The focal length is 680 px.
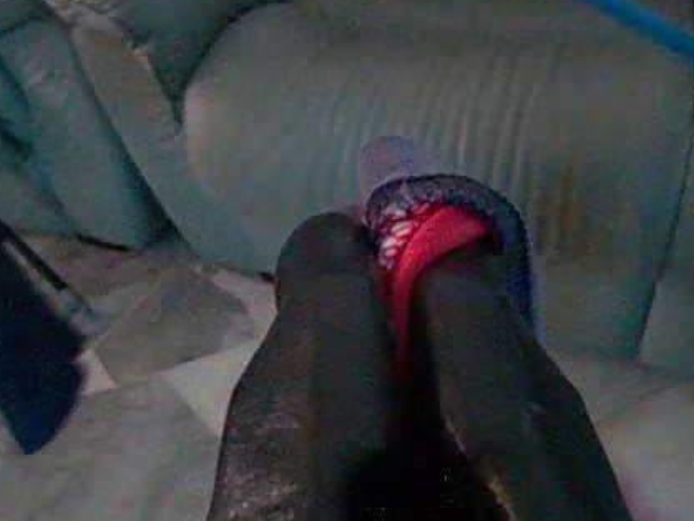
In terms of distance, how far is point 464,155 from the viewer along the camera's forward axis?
0.619 meters

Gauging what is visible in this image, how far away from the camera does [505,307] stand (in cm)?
7.0

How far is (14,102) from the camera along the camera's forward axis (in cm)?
93.2

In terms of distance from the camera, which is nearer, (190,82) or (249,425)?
(249,425)

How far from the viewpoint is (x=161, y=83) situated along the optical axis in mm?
763

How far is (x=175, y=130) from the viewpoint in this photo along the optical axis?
0.768m

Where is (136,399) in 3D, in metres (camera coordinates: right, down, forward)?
(-0.307, 0.202, 0.997)

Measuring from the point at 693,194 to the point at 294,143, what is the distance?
14.67 inches

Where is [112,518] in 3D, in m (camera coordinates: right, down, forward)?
(-0.299, 0.328, 0.876)

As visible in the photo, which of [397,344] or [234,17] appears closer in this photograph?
[397,344]

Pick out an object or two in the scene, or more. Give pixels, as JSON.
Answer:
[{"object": "hanger", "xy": [666, 30]}]

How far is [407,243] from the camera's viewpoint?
0.076m

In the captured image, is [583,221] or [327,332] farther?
[583,221]

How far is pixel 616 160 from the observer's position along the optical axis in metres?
0.574

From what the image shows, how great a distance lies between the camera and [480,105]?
62.7 centimetres

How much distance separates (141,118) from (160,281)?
0.437 metres

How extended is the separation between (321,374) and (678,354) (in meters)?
0.741
